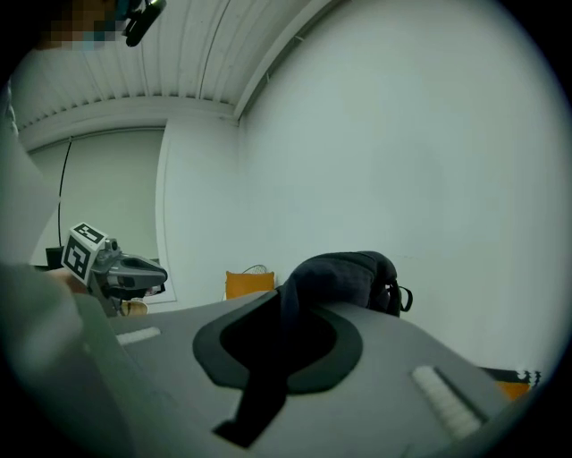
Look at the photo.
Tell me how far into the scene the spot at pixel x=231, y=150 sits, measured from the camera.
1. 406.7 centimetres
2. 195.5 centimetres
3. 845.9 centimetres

2.

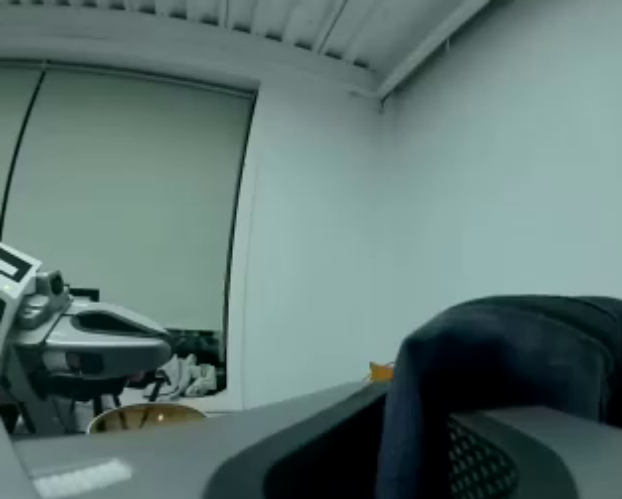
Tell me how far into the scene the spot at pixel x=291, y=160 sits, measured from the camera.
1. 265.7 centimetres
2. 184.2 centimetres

1.

